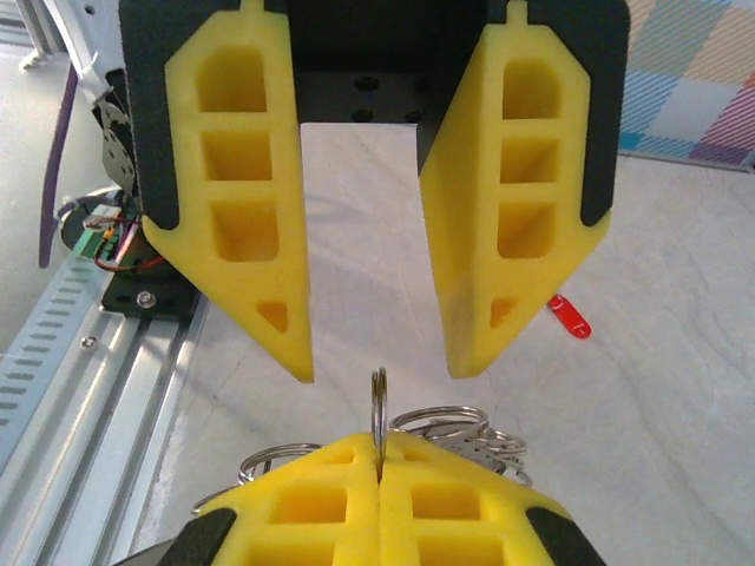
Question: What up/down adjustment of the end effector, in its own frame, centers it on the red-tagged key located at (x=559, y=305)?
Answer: The gripper should go 130 millimetres down.

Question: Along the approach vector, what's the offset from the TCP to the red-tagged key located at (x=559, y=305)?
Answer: Looks like 301 millimetres.

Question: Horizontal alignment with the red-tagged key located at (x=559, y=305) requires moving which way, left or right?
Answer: From what I can see, right.

